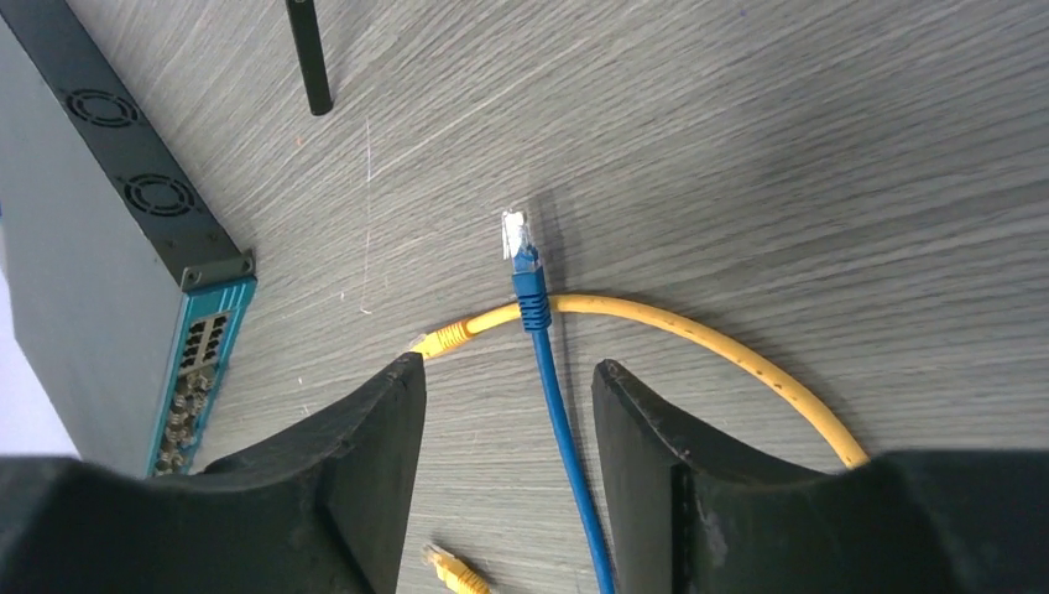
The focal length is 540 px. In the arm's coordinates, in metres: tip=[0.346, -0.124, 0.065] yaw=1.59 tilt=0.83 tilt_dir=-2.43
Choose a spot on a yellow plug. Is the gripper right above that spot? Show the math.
Yellow plug: pixel (449, 563)
Where the gripper would land: (597, 320)
Error right in the picture ≈ -0.080 m
Error up in the picture ≈ -0.146 m
Picture right, in the arm's axes = (cos(yaw), sin(yaw)) = (cos(1.59), sin(1.59)) = (-0.019, 1.000)
Picture up, in the arm's axes = (-sin(yaw), cos(yaw)) = (-1.000, -0.019)
Move = error right × picture right + error up × picture up = -0.080 × (-0.019, 1.000) + (-0.146) × (-1.000, -0.019) = (0.148, -0.077) m
New position = tip + move = (0.346, -0.124) + (0.148, -0.077) = (0.494, -0.201) m
Length of the move = √(0.148² + (-0.077)²) = 0.167 m
Lined up (within 0.02 m)? 0.167 ≥ 0.02, so no
